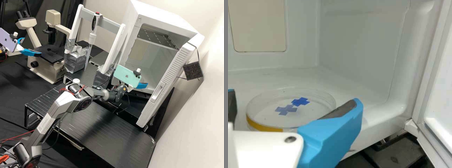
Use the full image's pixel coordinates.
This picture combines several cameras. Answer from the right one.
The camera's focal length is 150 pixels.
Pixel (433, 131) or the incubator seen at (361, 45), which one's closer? pixel (433, 131)
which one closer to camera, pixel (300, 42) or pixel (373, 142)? pixel (373, 142)
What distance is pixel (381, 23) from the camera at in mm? 231mm
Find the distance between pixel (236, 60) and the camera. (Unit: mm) 295mm
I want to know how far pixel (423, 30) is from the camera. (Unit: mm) 185mm
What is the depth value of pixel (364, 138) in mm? 190mm
